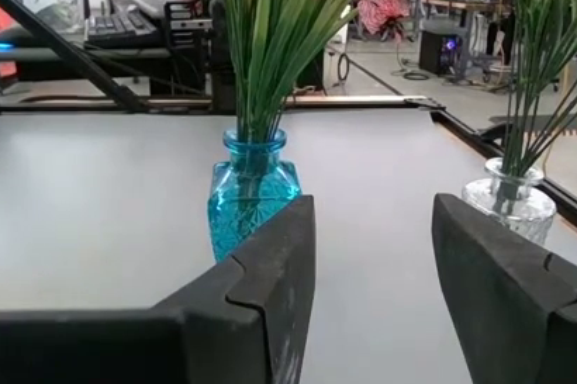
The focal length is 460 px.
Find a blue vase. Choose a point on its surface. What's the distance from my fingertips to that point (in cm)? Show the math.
Where the fingertips would meet: at (375, 215), depth ≈ 10.9 cm
Blue vase: at (252, 206), depth ≈ 32.1 cm
Forward = object depth - fingertip depth = 32.1 - 10.9 = 21.2 cm
Right of the fingertips ≈ -6.6 cm
Down from the fingertips ≈ 3.0 cm
Distance = sqrt(forward^2 + right^2 + down^2) = sqrt(21.2^2 + (-6.6)^2 + 3.0^2) = 22.4 cm
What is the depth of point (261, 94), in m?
0.298
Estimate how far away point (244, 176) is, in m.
0.324
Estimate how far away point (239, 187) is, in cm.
32.3
